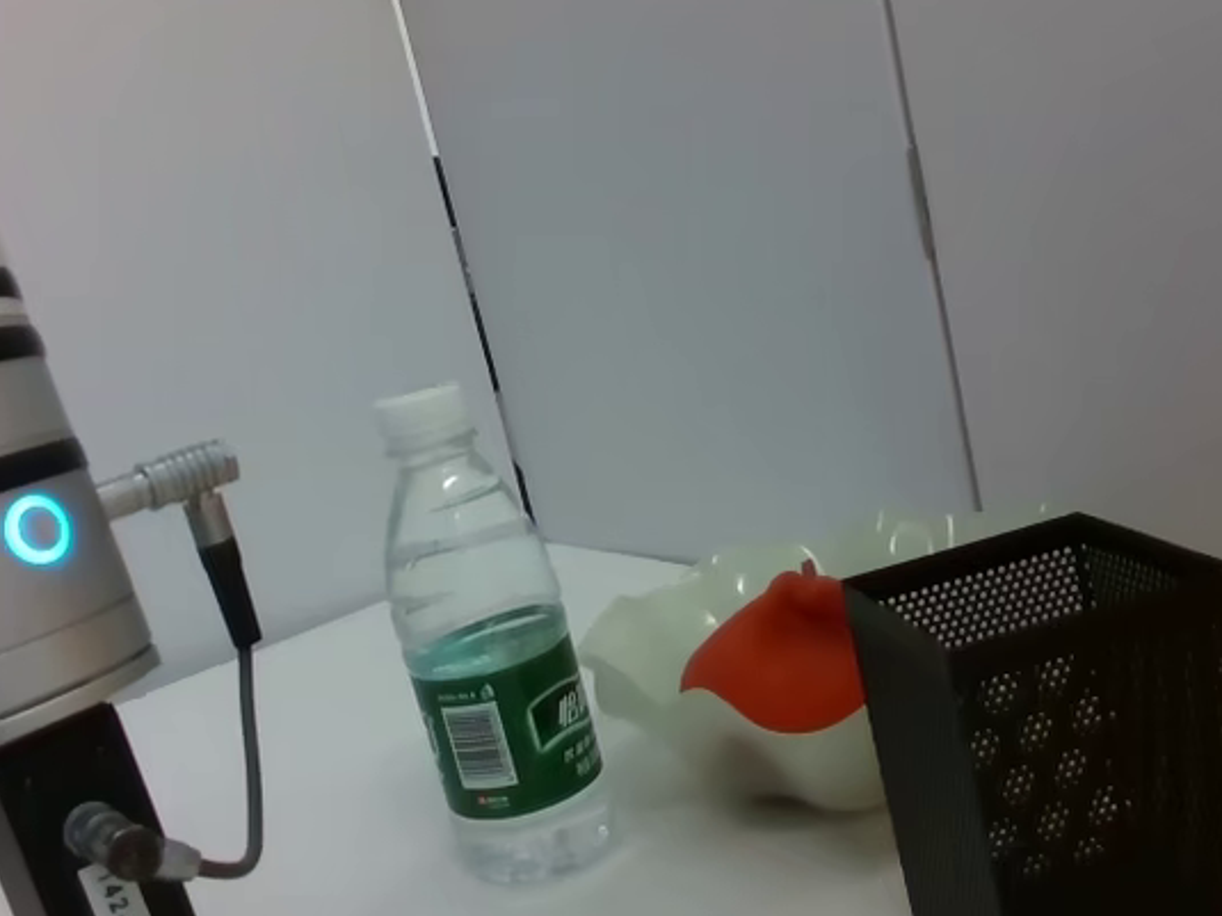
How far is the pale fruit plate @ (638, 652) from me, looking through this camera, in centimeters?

Looks like 57.5 centimeters.

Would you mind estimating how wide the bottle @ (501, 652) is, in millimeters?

It measures about 59 millimeters.

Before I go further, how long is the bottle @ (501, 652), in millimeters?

It's about 177 millimeters long.

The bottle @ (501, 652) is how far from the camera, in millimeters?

It's 473 millimeters away.

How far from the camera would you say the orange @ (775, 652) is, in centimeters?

Around 48.8 centimeters.

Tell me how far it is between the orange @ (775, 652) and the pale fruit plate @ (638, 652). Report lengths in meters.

Around 0.096 meters, point to point.

